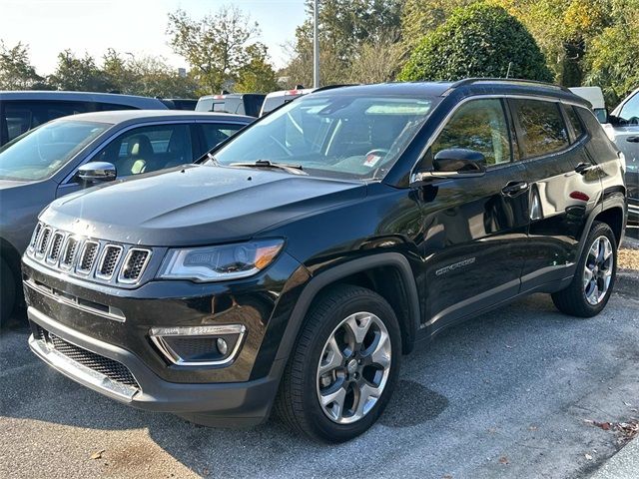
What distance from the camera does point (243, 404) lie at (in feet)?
8.74

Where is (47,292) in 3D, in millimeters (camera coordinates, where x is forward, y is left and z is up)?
(3006, 1359, -267)

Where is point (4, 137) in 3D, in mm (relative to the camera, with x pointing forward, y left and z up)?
(6516, 3410, 1108)

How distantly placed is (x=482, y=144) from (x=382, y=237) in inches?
50.2

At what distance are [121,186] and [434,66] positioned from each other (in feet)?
19.2

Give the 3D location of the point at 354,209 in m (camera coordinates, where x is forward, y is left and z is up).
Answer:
(3.00, -0.18, 0.15)

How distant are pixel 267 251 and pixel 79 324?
3.14 feet

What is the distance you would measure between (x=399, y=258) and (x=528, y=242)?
1402 mm

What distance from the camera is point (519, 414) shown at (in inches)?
135

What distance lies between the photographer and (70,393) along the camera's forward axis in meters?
3.60

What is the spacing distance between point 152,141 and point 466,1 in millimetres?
26862

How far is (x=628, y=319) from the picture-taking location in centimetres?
503

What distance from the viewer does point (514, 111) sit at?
13.7ft

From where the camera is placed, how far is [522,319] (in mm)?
5012

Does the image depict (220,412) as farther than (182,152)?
No

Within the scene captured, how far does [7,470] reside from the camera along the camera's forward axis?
2.83 metres

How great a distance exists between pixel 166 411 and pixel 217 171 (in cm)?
159

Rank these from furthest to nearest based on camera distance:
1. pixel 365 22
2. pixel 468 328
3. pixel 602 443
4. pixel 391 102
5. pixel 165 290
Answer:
1. pixel 365 22
2. pixel 468 328
3. pixel 391 102
4. pixel 602 443
5. pixel 165 290

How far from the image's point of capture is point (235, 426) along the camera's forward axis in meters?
2.76

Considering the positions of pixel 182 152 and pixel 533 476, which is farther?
pixel 182 152

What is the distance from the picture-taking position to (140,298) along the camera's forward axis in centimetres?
254

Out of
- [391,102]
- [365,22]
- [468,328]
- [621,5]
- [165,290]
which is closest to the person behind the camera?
[165,290]

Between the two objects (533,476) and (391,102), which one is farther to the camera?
(391,102)
